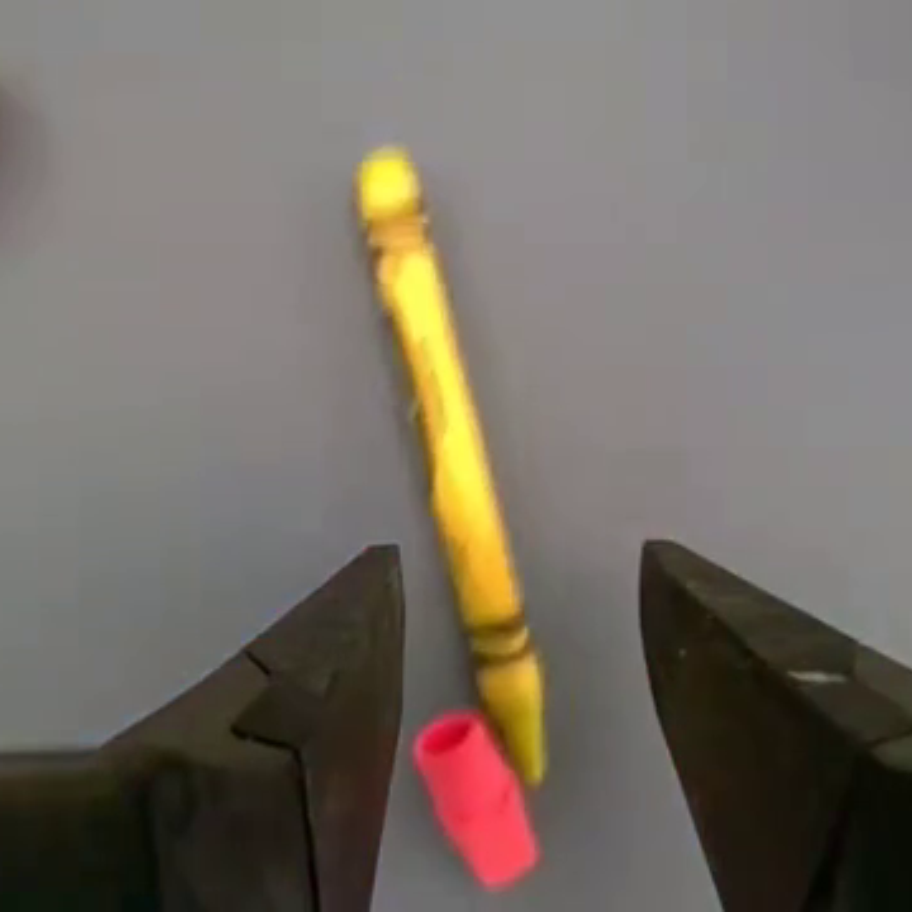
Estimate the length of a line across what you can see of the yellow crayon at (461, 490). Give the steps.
True size ~ 10.2 cm
Edge pixels: (376, 149), (534, 781)
Apparent size = sqrt((534 - 376)**2 + (781 - 149)**2) = 651 px
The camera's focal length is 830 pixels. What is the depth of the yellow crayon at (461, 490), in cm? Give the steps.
Depth = focal length * true size / apparent size = 830 * 10.2 / 651 = 13.0 cm
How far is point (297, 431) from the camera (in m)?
0.131
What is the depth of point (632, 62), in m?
0.150
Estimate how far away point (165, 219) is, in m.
0.133
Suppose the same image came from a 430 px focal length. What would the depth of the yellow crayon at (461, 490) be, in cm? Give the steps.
Depth = focal length * true size / apparent size = 430 * 10.2 / 651 = 6.7 cm
